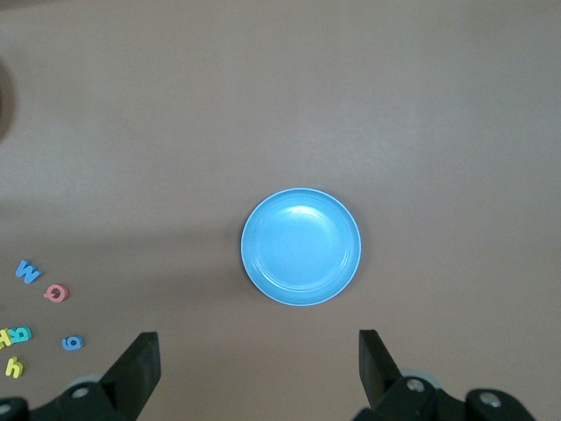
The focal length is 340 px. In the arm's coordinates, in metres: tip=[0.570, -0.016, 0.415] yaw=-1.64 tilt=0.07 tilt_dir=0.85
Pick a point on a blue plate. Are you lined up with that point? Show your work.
Blue plate: pixel (301, 237)
Going straight down, the gripper lands at: (287, 229)
Error right in the image ≈ 0.022 m
Error up in the image ≈ -0.013 m
Image right, in the arm's axes = (cos(yaw), sin(yaw)) = (cos(-1.64), sin(-1.64)) = (-0.069, -0.998)
Image up, in the arm's axes = (-sin(yaw), cos(yaw)) = (0.998, -0.069)
Move = error right × image right + error up × image up = 0.022 × (-0.069, -0.998) + (-0.013) × (0.998, -0.069) = (-0.014, -0.021) m
New position = tip + move = (0.570, -0.016) + (-0.014, -0.021) = (0.556, -0.037) m
Length of the move = √((-0.014)² + (-0.021)²) = 0.025 m
Lined up (within 0.02 m)? 0.025 ≥ 0.02, so no
